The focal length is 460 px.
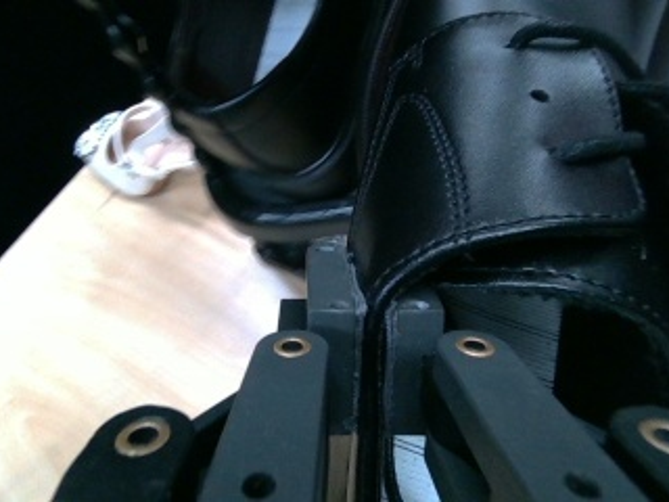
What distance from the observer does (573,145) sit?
0.085m

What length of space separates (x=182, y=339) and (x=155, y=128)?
18.3cm

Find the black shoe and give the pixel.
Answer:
[523, 189]

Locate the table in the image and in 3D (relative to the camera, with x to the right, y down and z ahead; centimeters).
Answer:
(86, 314), at (-22.0, 5.7, 39.5)

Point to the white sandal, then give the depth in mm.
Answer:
[130, 147], 393 mm

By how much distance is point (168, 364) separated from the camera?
34.9 centimetres

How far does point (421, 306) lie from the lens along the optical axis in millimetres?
80

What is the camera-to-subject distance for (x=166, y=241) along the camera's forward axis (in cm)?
41.5

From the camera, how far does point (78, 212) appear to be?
0.467m

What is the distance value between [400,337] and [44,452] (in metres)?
0.373

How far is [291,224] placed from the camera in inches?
10.00

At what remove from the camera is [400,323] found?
0.079 meters

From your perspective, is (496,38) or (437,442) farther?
(496,38)

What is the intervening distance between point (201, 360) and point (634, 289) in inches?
12.41

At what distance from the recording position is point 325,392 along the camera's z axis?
0.208 feet

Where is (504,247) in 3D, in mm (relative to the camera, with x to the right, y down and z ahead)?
(31, -1, 83)

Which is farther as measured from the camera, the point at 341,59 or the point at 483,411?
the point at 341,59

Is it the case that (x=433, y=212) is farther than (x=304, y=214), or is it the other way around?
(x=304, y=214)

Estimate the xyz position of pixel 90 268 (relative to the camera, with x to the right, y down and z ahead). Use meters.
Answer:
(-0.231, 0.017, 0.422)

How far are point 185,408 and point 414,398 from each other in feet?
0.948
